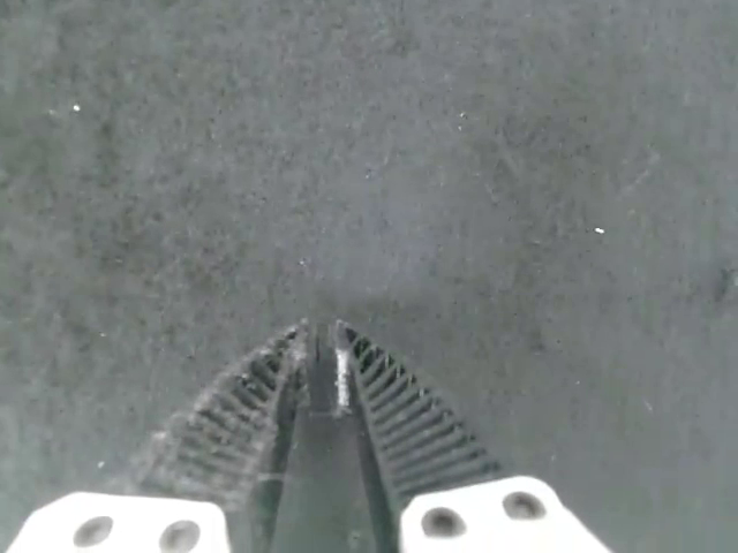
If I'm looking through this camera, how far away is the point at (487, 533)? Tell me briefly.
7.5 cm.
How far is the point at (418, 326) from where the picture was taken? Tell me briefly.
14.4 cm, roughly.
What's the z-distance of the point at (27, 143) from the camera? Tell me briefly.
Approximately 12.2 cm.
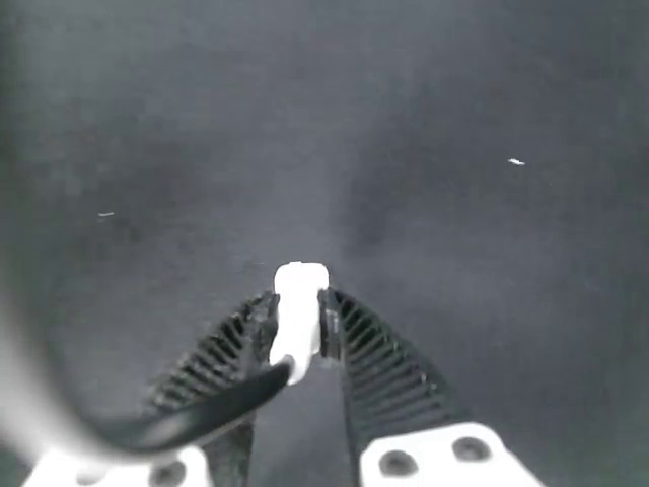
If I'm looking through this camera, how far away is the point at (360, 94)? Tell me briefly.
14.9 cm.
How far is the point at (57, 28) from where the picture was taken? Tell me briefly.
14.5 cm, roughly.
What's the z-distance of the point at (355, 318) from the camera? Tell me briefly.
Approximately 11.4 cm.
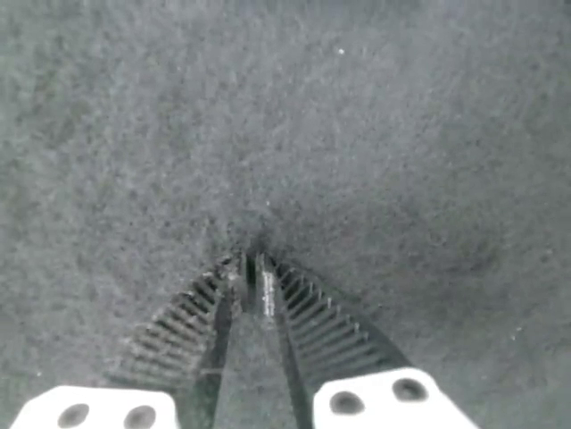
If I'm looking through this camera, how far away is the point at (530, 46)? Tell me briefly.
9.7 cm.
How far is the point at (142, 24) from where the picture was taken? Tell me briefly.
9.6 cm, roughly.
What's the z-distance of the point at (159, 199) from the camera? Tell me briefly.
Approximately 11.1 cm.
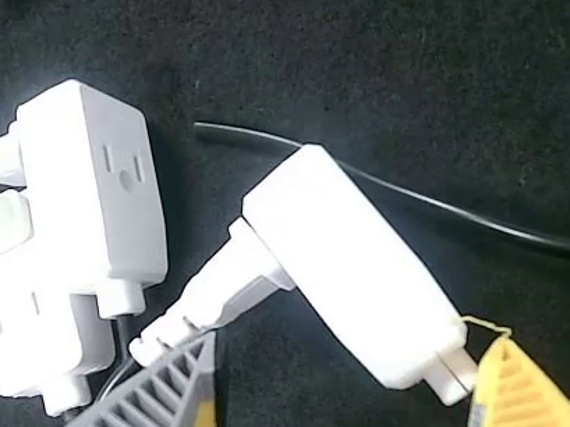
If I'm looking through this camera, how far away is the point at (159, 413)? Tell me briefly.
9.9 cm.
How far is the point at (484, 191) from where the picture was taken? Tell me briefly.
14.4 cm, roughly.
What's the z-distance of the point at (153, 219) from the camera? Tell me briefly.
Approximately 16.4 cm.
